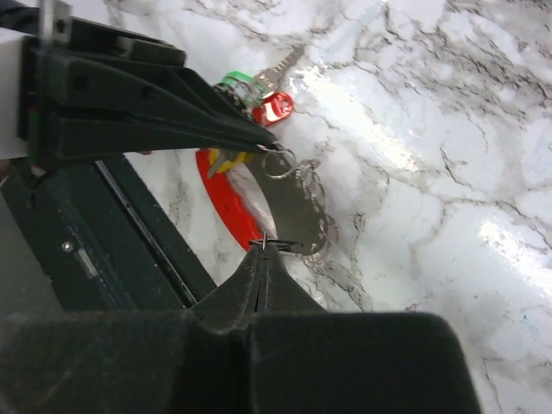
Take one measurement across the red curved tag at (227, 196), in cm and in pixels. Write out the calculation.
Real size ~ 2.2 cm
Edges: (214, 205), (235, 192)
Size in the image = sqrt((235 - 214)**2 + (205 - 192)**2) = 25 px
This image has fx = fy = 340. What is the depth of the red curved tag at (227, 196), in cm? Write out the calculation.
Depth = focal length * real size / size in the image = 340 * 2.2 / 25 = 29.9 cm
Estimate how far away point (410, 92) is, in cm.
23.6
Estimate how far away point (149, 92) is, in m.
0.178
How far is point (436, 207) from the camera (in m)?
0.225
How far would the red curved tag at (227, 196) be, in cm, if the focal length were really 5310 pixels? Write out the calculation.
Depth = focal length * real size / size in the image = 5310 * 2.2 / 25 = 467.3 cm
